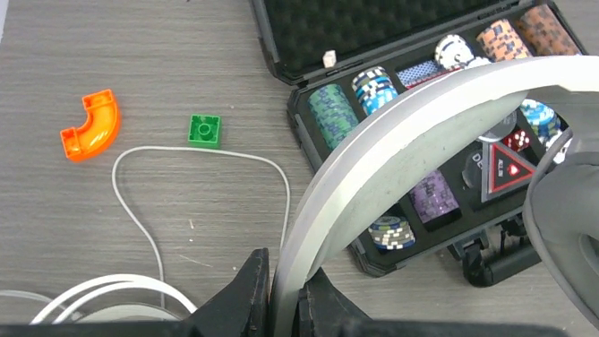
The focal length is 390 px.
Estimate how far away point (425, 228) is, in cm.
37.5
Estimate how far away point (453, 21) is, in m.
0.42
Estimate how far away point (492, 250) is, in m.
0.42
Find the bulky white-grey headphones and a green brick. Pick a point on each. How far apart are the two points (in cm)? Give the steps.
Bulky white-grey headphones: pixel (595, 211), depth ≈ 13.6 cm
Green brick: pixel (205, 123), depth ≈ 42.2 cm
Difference across the image ≈ 22.4 cm
Depth difference = 42.2 - 13.6 = 28.6 cm
Distance = √(difference across the image² + depth difference²) = √(22.4² + 28.6²) = 36.3 cm
